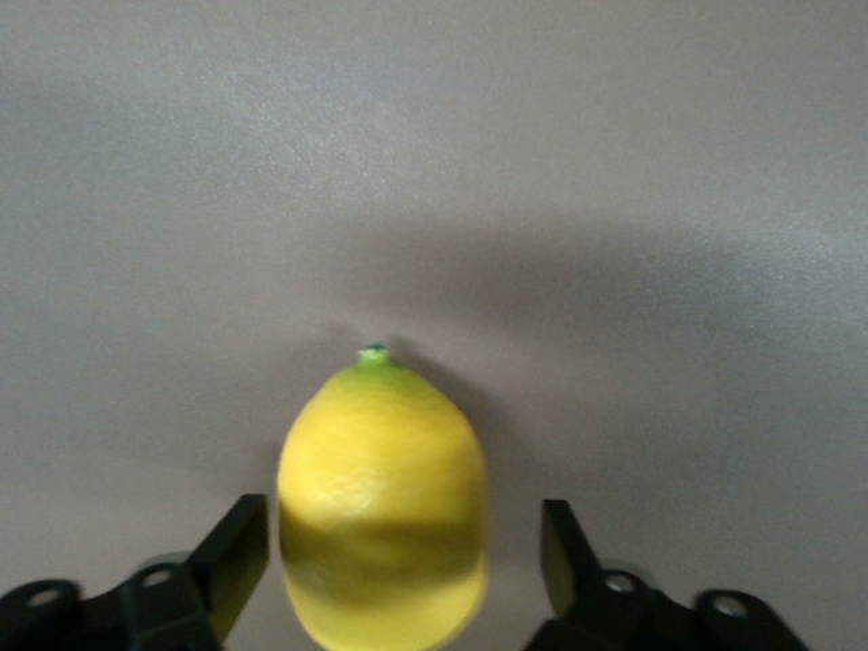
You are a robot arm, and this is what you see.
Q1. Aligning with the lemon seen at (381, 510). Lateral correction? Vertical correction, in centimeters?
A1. left 0.3 centimetres, up 2.1 centimetres

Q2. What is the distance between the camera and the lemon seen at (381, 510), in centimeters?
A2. 12.9 centimetres

